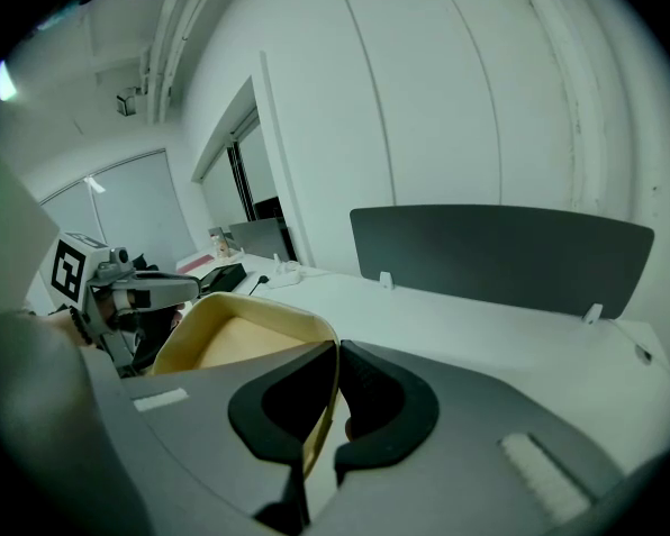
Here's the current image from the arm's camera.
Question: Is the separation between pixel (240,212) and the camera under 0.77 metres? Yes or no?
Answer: no

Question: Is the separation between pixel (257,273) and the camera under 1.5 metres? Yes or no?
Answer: yes

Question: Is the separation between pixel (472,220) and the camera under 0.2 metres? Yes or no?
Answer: no

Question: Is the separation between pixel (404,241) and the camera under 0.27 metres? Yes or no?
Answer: no

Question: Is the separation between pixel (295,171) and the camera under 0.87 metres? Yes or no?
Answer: yes

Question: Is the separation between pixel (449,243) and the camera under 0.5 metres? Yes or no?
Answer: yes

